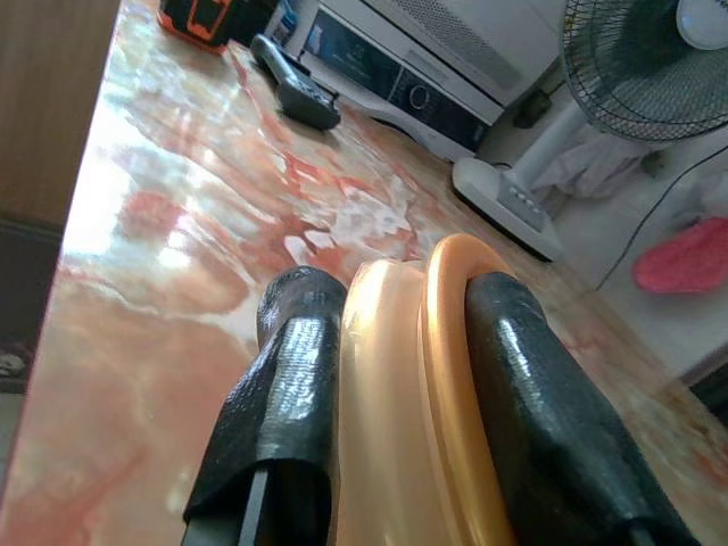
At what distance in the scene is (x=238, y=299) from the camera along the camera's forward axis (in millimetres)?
243

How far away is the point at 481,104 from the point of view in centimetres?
104.3

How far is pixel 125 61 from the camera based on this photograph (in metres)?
0.39

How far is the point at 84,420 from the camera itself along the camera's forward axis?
0.15 meters

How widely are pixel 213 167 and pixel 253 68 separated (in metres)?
0.32

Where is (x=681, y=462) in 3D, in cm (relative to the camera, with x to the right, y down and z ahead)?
(30.6, 18.2, 44.3)

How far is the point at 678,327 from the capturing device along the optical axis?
2.897ft

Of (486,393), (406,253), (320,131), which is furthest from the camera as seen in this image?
(320,131)

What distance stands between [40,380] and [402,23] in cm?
92.5

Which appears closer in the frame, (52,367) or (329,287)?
(329,287)

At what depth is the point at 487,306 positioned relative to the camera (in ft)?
0.26

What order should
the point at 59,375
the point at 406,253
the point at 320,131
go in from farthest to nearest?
the point at 320,131 → the point at 406,253 → the point at 59,375

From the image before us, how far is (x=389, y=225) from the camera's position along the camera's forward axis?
0.47 metres

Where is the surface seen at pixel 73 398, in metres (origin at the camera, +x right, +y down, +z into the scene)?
(-0.099, 0.042, 0.154)

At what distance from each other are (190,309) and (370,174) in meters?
0.38

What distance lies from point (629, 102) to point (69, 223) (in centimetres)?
77.6

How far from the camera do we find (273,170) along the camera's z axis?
397 mm

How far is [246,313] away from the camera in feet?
0.78

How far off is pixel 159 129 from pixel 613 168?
87.7 cm

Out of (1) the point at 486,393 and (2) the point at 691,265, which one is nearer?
(1) the point at 486,393

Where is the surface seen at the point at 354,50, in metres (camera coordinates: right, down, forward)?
(-0.025, -0.436, 0.890)

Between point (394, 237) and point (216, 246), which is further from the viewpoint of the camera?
point (394, 237)

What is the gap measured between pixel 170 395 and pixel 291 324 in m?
0.13
